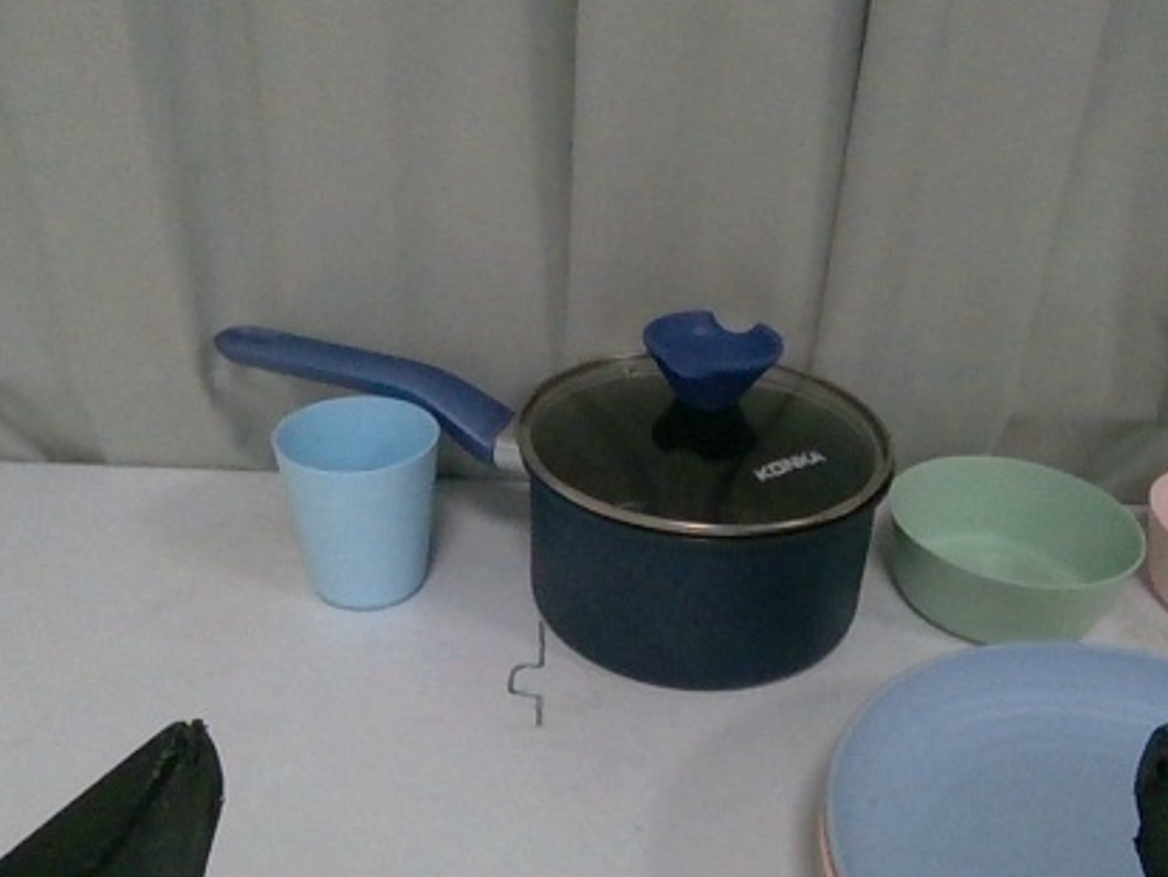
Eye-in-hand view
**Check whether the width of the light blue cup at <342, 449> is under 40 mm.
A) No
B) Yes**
A)

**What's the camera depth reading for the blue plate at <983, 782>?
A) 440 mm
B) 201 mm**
A)

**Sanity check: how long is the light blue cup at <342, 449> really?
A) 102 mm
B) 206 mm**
A)

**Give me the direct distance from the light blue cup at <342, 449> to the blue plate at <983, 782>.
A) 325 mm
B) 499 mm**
A)

